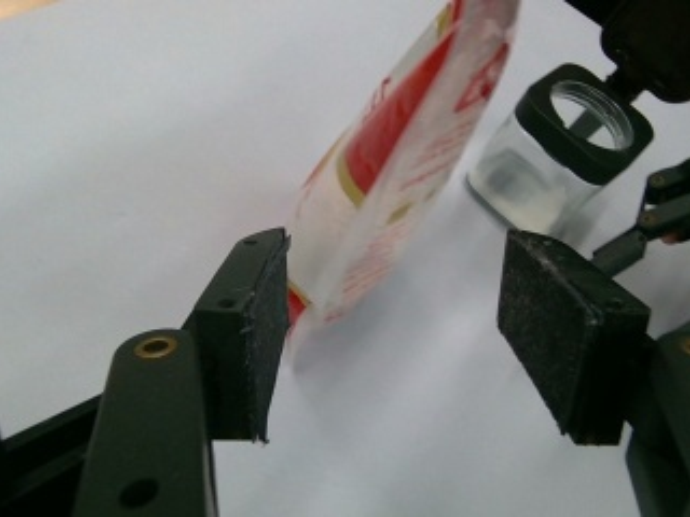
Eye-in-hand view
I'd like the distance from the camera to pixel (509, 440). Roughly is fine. Looks like 25cm.
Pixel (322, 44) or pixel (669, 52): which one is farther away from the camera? That would be pixel (322, 44).
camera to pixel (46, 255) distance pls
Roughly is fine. I'd say 23cm.
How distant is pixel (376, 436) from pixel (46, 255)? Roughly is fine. ~19cm
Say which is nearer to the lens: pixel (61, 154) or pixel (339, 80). Pixel (61, 154).
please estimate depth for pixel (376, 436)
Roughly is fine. 24cm or so.
